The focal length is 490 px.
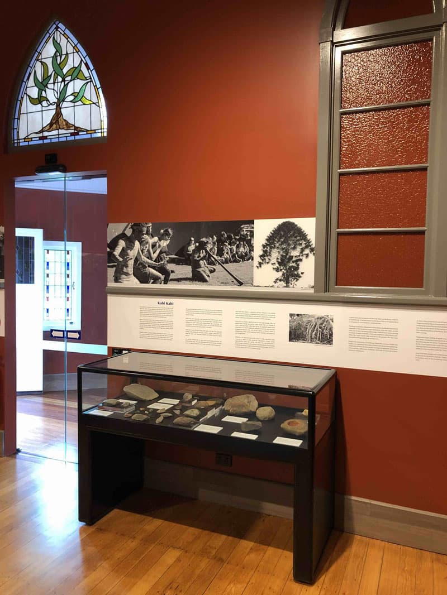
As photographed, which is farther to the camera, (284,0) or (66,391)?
(66,391)

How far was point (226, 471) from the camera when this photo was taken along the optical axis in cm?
323

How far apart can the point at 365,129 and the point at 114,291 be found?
196 centimetres

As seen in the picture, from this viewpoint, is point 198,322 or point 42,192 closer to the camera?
point 198,322

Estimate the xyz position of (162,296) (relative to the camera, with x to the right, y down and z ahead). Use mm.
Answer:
(-413, -10, 3359)

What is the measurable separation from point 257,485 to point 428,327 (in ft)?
4.73

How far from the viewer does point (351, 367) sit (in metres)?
2.90

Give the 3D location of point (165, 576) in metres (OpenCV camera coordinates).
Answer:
(-0.29, 1.40, 2.47)

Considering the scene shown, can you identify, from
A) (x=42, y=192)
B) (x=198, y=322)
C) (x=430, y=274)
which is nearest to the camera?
(x=430, y=274)

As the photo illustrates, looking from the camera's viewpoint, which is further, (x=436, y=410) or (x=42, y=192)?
(x=42, y=192)

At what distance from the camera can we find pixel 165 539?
110 inches

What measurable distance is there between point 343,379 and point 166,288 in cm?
129

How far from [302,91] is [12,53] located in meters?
2.41

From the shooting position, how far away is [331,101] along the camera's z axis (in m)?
2.82

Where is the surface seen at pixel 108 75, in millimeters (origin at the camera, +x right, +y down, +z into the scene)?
(-801, -1553, 3439)

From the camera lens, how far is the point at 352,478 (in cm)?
293

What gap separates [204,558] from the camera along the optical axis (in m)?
2.63

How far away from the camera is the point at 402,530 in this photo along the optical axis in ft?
9.18

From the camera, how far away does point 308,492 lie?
241cm

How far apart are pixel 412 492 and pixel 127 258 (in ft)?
7.59

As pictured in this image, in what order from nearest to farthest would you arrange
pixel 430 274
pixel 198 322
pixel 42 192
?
1. pixel 430 274
2. pixel 198 322
3. pixel 42 192

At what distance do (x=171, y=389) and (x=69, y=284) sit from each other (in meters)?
1.61

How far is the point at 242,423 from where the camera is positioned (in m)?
2.61
